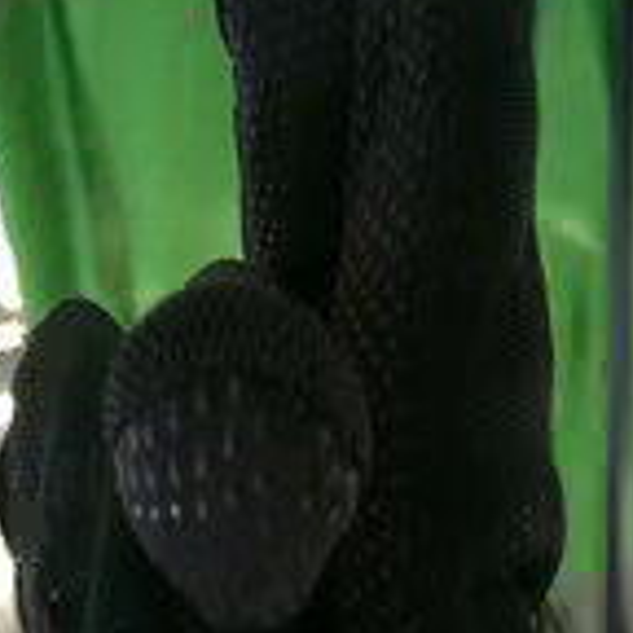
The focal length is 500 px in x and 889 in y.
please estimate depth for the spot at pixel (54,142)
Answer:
1.20 m
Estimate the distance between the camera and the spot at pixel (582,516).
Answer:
1.45 m
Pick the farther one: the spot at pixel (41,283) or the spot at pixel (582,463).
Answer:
the spot at pixel (582,463)
